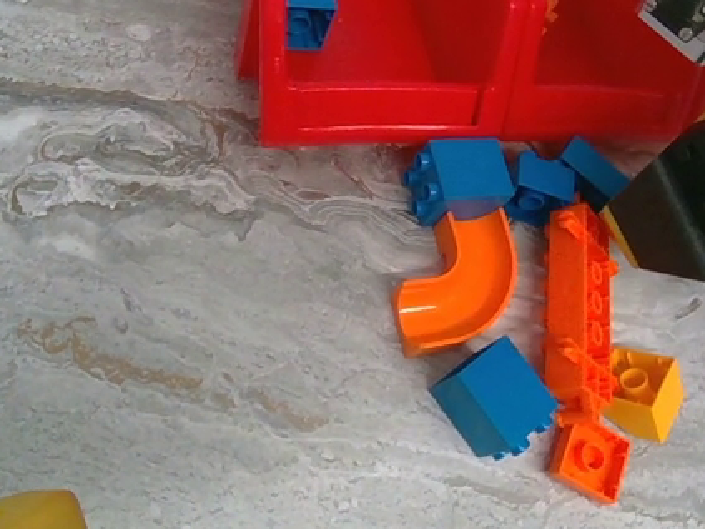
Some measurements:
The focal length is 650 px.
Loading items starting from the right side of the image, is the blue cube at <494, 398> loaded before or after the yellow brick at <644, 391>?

After.

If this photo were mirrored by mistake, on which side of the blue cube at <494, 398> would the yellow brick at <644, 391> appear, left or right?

Left.

